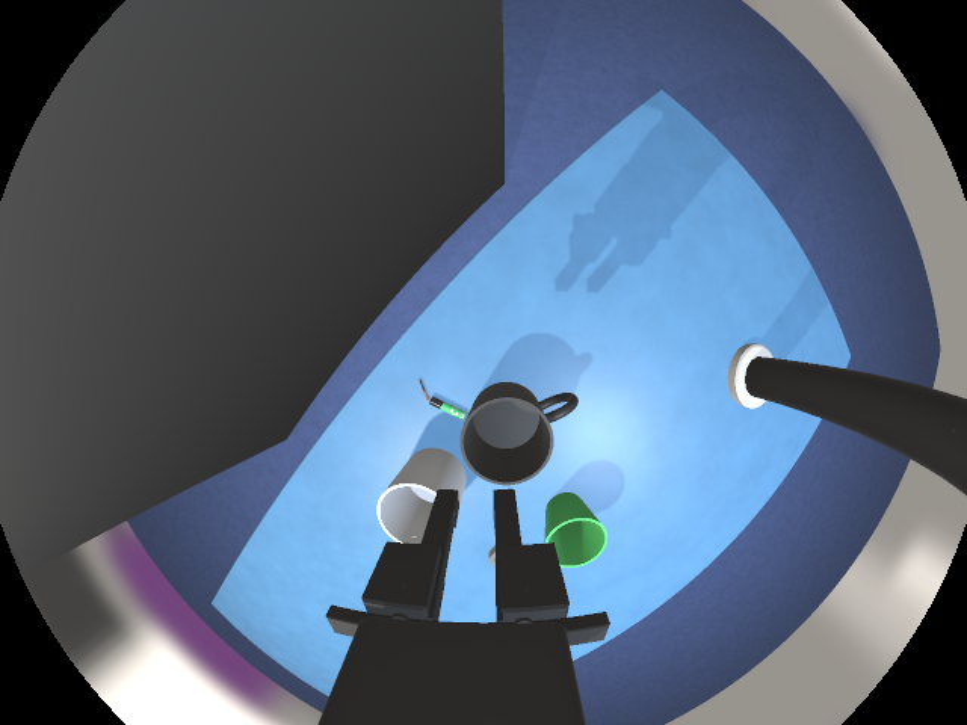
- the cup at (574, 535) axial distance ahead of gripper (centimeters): 17.0
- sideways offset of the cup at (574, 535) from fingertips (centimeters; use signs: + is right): +11.3
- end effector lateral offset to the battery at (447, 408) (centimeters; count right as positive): -4.2
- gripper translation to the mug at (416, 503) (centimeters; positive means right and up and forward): -8.4, -13.3, +18.9
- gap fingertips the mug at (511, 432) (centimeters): 21.3
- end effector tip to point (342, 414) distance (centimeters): 28.9
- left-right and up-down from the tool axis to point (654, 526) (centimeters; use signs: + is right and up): +24.5, -19.3
